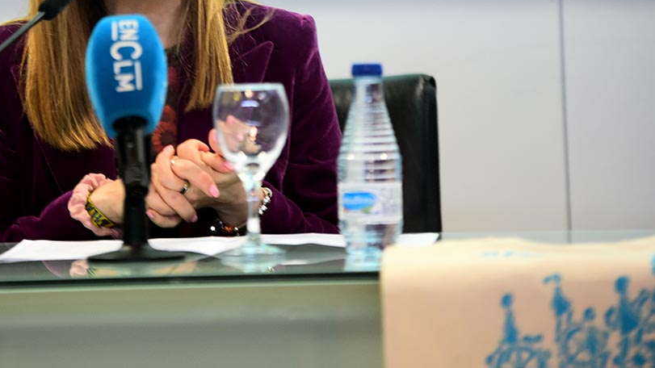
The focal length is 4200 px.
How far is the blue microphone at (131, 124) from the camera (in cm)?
435.4
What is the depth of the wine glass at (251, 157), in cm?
442.8
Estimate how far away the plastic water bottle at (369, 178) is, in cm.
442.5
